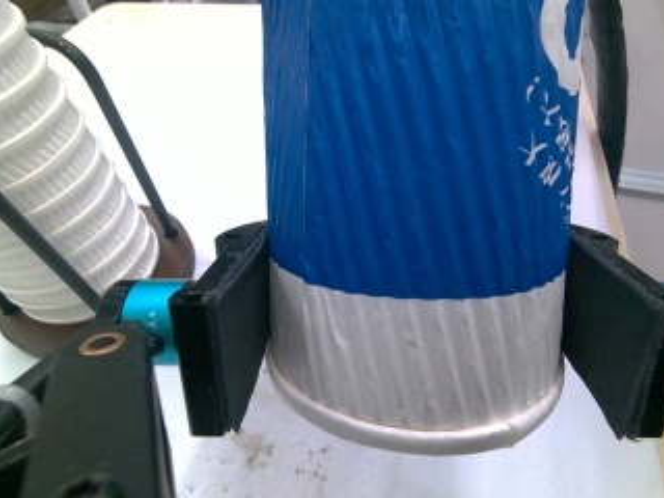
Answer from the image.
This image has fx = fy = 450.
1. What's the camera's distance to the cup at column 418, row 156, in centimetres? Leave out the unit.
7.0
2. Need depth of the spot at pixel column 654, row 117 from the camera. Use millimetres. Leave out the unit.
1159
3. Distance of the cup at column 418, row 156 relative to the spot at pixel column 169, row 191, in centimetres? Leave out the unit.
29.0
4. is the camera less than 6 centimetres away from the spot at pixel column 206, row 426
No.
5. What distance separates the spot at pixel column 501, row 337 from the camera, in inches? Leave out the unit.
3.0
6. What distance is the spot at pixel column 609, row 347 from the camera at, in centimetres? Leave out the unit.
7.6
